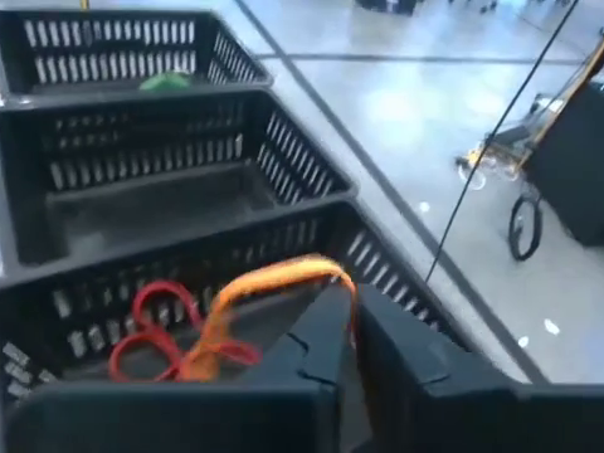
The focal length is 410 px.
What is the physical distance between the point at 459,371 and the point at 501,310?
1699mm

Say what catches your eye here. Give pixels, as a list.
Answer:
- orange rubber band [285,273]

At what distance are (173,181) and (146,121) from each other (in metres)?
0.042

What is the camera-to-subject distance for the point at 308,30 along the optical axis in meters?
3.020

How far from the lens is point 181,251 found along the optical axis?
170 mm

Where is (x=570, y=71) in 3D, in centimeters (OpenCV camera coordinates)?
(243.8, -141.0, 358.9)

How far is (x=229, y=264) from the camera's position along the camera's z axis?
19.0 centimetres

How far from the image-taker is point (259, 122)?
276 mm

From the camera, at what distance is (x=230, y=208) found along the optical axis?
26.3 centimetres

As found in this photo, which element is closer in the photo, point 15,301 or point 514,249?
point 15,301

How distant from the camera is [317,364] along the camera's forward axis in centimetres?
6.3

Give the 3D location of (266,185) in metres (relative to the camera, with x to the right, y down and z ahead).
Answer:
(-0.024, -0.028, 0.280)

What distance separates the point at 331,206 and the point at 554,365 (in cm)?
160.2

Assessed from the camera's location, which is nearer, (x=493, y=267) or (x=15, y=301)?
(x=15, y=301)

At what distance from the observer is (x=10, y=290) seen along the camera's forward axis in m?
0.139

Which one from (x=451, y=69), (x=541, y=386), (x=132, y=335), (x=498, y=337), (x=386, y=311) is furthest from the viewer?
(x=451, y=69)

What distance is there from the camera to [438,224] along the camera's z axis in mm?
1832

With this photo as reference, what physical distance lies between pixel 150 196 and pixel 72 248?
2.18 inches
